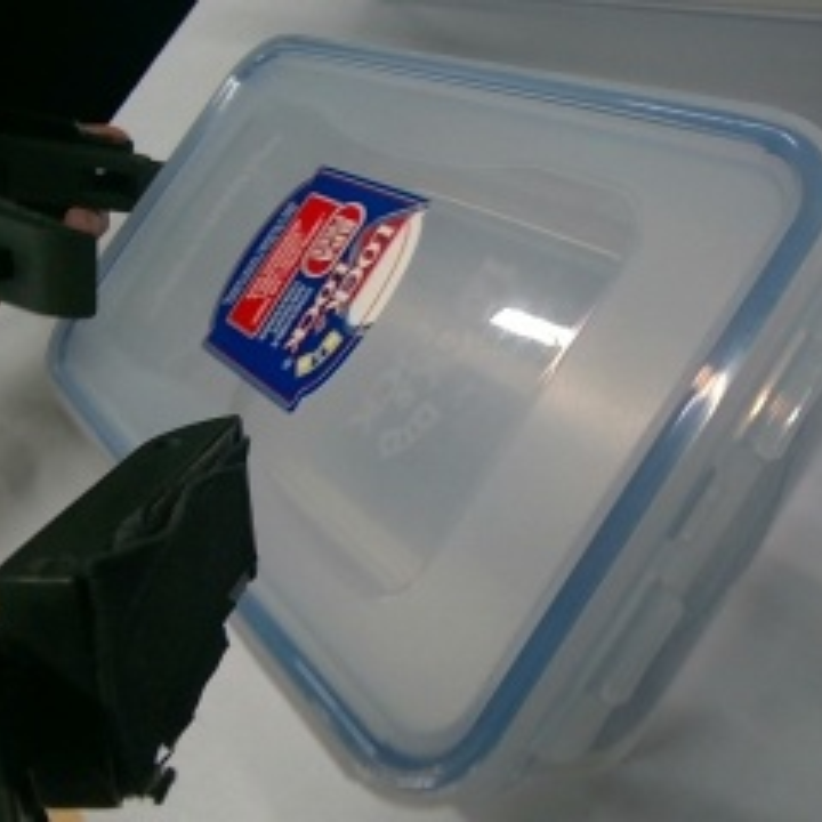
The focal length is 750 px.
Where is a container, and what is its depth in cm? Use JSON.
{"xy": [488, 395], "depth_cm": 12.5}
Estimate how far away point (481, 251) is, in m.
0.14
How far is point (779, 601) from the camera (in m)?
0.15
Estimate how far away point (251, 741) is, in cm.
21.1
